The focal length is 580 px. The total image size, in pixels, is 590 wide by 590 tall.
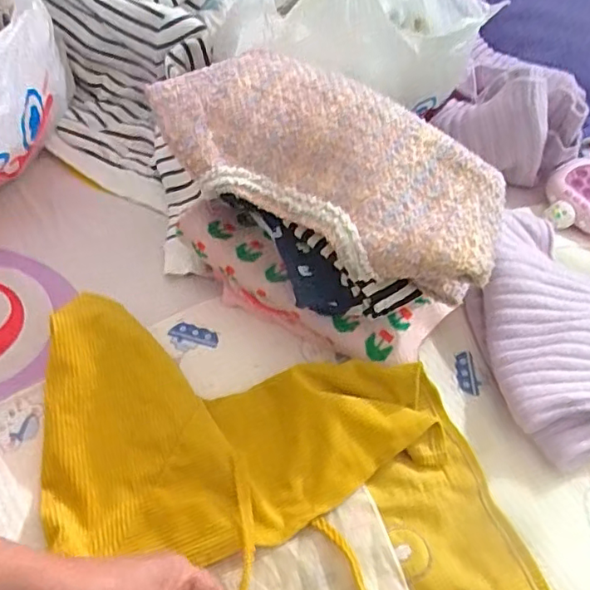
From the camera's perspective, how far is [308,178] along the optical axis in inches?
19.23

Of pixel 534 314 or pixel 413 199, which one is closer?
pixel 413 199

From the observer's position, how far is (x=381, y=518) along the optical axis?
0.482 meters

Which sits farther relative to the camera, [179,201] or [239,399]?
[179,201]

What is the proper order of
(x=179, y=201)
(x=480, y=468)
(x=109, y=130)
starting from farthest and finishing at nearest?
1. (x=109, y=130)
2. (x=179, y=201)
3. (x=480, y=468)

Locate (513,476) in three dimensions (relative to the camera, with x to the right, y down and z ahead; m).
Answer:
(0.194, 0.161, 0.515)

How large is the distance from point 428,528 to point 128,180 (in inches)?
20.66

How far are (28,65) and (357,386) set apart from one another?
0.429 meters

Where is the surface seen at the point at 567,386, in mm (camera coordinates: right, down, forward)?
(242, 82, 516)

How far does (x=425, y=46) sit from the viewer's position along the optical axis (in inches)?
23.27

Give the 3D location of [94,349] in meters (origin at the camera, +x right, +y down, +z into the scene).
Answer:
(-0.176, 0.048, 0.509)

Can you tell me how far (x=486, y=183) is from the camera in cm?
46.8

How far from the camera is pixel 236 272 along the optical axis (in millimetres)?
556

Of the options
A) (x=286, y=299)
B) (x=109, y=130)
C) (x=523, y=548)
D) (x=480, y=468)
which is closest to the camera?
(x=523, y=548)

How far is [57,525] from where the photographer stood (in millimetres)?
453

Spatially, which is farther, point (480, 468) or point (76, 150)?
point (76, 150)

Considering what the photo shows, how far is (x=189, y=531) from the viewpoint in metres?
0.460

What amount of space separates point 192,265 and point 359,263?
22.9 cm

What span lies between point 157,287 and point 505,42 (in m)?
0.648

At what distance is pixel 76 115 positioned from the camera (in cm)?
77.3

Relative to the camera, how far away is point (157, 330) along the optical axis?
1.913ft

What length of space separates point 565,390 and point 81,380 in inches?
16.71

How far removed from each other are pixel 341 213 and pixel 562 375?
0.837 feet
